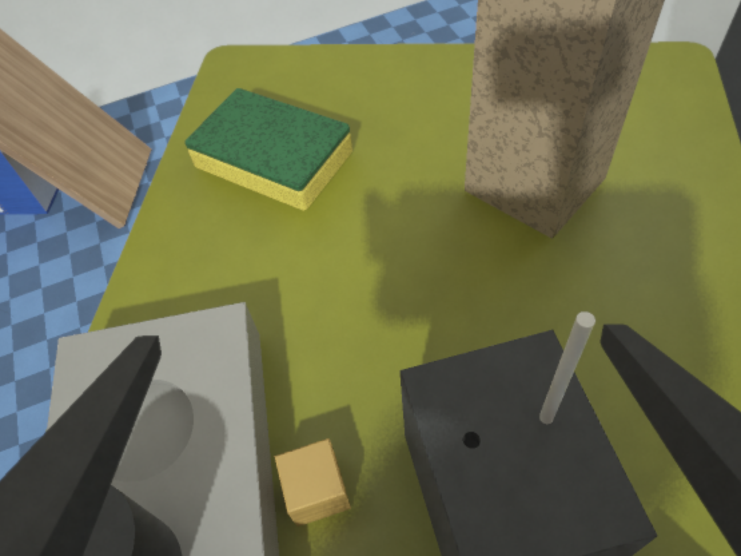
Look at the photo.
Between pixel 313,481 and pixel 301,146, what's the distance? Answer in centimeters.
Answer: 21
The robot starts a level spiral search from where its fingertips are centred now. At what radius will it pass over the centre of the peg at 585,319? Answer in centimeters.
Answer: 6
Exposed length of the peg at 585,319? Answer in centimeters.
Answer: 7
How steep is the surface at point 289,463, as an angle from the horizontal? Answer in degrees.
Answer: 0
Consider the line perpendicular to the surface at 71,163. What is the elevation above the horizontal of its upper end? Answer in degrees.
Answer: 30
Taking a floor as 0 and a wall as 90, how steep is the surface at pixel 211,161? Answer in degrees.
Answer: 89
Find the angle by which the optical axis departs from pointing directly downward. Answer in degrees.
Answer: 35
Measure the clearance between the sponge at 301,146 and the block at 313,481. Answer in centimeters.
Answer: 16
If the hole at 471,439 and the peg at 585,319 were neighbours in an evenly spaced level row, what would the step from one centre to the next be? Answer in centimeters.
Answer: 3
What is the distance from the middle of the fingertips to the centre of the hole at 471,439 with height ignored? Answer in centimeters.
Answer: 3
